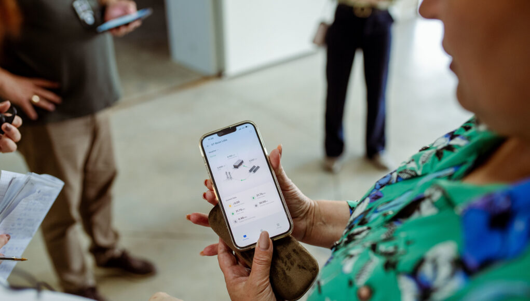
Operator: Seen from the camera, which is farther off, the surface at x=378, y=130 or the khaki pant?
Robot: the surface at x=378, y=130
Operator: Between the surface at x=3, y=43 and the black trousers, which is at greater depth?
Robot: the black trousers
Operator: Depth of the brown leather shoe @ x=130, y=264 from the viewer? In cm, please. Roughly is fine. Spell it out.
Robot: two hundred eighty-two centimetres
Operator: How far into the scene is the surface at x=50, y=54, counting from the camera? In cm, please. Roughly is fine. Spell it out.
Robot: two hundred twenty-seven centimetres
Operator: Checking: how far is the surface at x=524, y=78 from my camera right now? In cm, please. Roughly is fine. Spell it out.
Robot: one hundred fifteen centimetres
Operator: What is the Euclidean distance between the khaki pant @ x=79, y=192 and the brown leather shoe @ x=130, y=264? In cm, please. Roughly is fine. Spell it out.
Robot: fifty centimetres
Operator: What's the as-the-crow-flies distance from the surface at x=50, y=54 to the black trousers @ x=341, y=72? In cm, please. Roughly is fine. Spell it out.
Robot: one hundred seventy-nine centimetres
